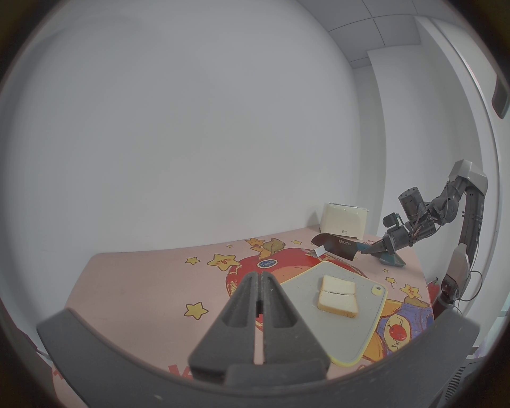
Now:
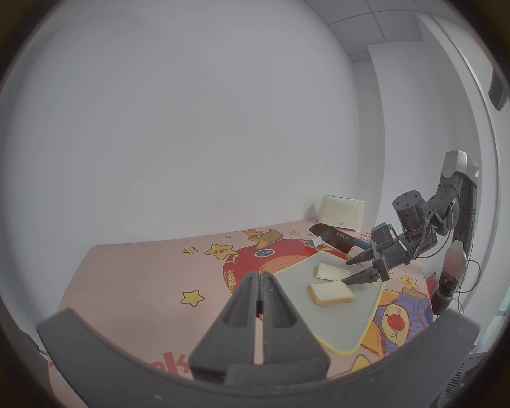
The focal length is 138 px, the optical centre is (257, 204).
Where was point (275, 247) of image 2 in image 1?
[277, 257]
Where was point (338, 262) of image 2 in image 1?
[342, 274]
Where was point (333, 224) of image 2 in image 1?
[335, 233]
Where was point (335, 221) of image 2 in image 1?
[338, 229]
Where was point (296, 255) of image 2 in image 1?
[299, 265]
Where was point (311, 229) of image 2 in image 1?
[313, 241]
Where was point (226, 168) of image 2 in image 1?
[229, 178]
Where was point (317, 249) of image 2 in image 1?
[320, 259]
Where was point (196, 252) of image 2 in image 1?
[199, 262]
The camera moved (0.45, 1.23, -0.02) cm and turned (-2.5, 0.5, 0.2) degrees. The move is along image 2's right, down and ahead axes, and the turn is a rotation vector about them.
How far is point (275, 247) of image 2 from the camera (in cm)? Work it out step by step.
Match in image 1: (277, 257)
Lens distortion: small
Corrected for the turn = (277, 257) rotated by (2.5, -0.5, -0.2) degrees = (276, 250)
Disparity in y = 250 − 247 = 3 px, too small to triangulate
Depth by eye ≈ 41.5 cm
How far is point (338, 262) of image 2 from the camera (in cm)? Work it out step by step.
Match in image 1: (342, 274)
Lens distortion: too large to triangulate
Depth by eye ≈ 33.0 cm
